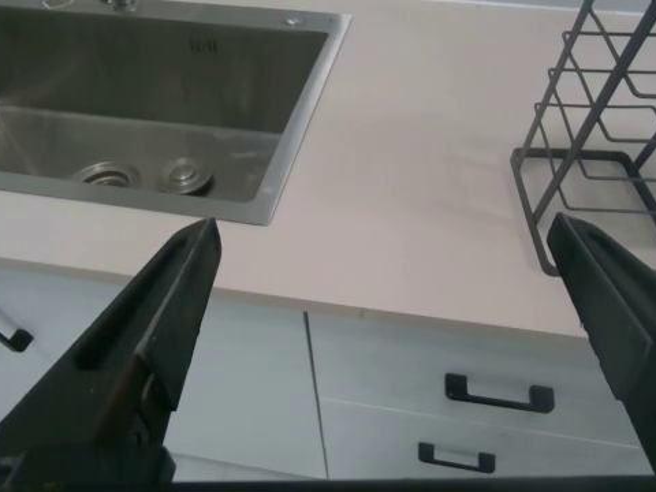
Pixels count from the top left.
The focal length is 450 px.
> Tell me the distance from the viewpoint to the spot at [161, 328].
9 centimeters.
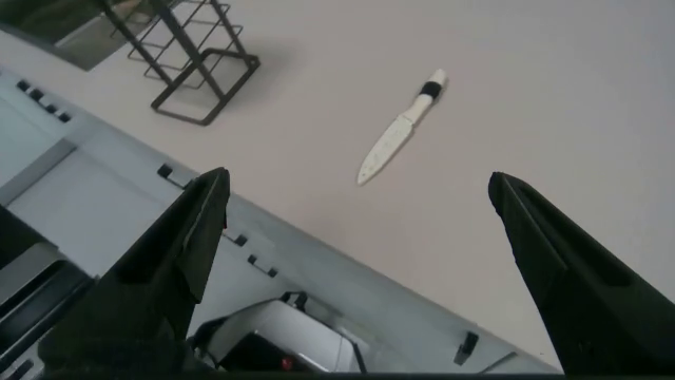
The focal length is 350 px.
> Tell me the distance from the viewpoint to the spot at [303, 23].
60 centimeters.
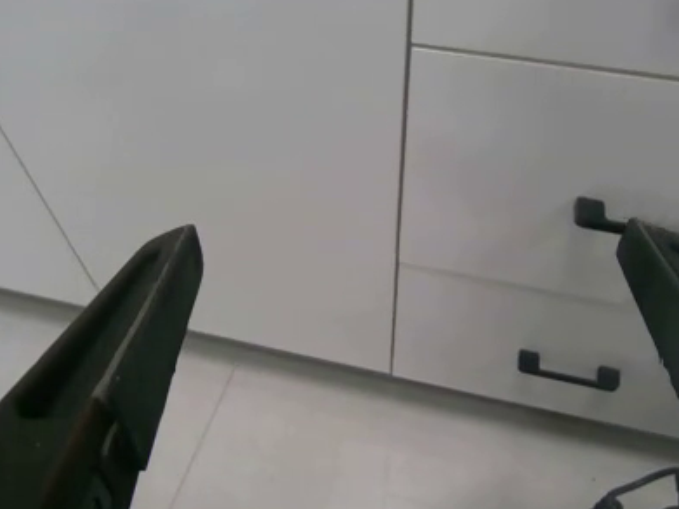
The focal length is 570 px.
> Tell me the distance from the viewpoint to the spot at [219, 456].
71 centimeters.
